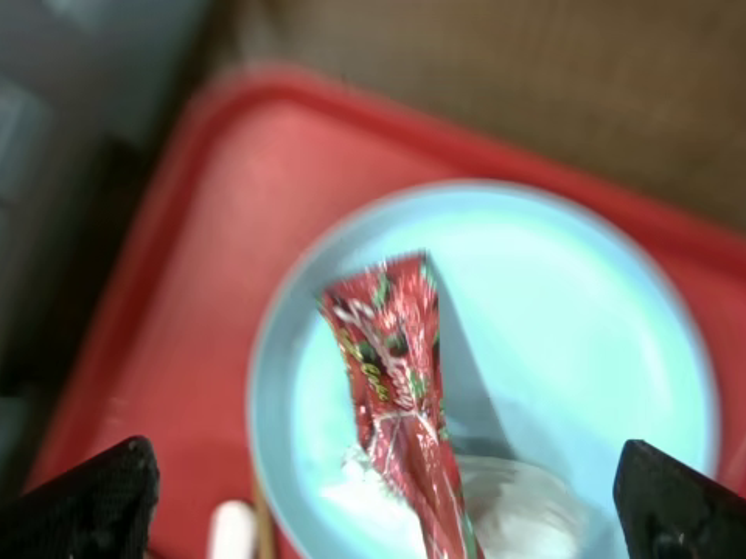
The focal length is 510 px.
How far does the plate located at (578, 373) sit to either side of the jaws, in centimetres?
right 8.0
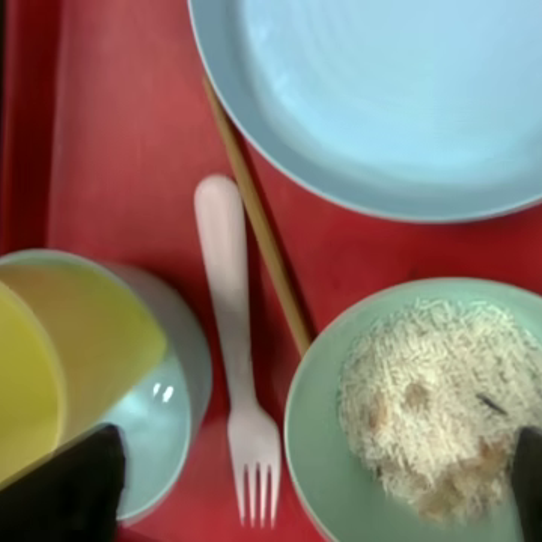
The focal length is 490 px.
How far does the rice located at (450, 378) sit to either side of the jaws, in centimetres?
right 5.3
